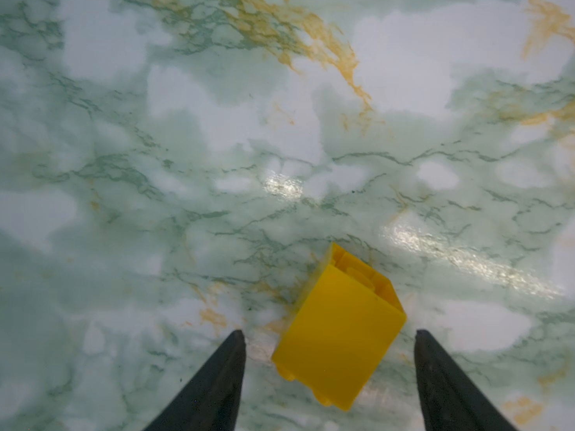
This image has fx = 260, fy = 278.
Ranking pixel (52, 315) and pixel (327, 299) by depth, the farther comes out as pixel (52, 315).
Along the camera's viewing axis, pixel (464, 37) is 10 centimeters out.
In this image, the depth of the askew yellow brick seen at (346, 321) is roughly 9 centimeters.
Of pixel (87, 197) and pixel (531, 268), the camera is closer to pixel (531, 268).
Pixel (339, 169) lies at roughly 11 centimeters from the camera.
